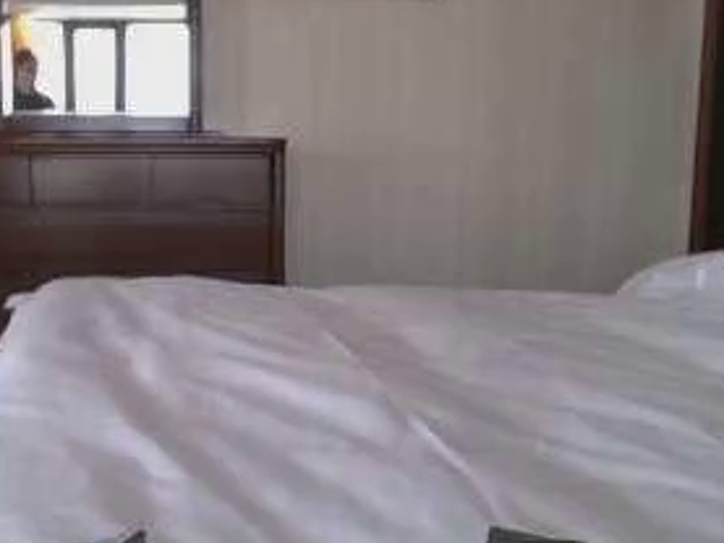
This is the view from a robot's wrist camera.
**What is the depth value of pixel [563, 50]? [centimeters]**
Pixel [563, 50] sits about 379.0 cm away.

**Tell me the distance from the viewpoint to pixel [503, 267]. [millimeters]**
Estimated at 3837 mm.

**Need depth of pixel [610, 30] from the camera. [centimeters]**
Maybe 381.5 cm.

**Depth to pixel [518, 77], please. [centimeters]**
Roughly 376.8 cm from the viewpoint.

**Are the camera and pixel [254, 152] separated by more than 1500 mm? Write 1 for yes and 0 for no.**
1

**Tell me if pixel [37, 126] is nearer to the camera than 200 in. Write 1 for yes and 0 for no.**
1

